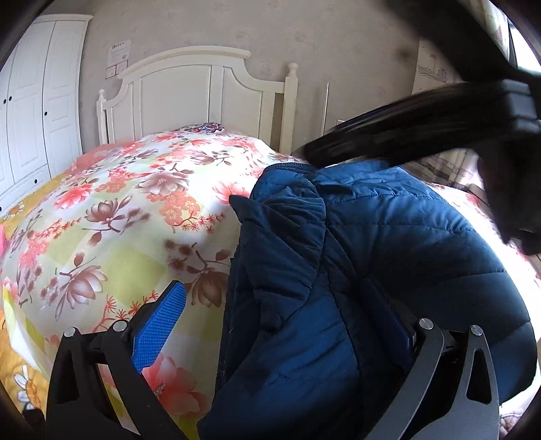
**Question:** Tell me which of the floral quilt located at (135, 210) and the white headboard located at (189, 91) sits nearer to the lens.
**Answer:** floral quilt

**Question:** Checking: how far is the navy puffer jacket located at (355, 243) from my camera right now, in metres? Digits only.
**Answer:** 0.124

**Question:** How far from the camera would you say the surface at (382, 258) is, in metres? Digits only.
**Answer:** 0.117

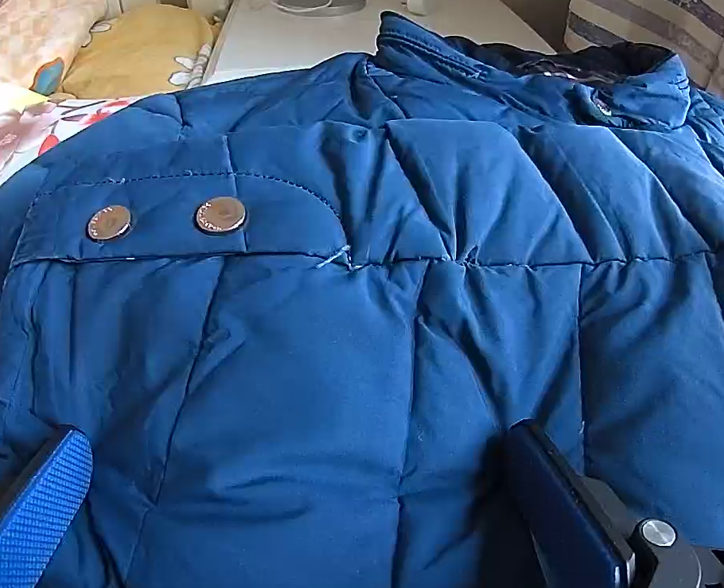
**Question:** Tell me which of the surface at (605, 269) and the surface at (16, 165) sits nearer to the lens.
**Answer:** surface at (605, 269)

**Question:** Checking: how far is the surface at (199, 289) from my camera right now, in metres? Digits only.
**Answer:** 0.107

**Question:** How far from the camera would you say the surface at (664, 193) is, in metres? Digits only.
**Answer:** 0.142

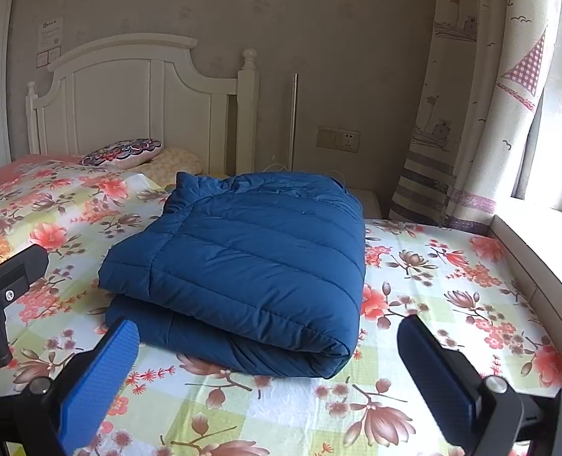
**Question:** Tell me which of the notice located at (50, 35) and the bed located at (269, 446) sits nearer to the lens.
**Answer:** bed

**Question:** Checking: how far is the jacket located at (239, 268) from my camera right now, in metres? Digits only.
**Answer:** 0.265

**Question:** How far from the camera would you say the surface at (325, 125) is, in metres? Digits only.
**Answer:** 1.229

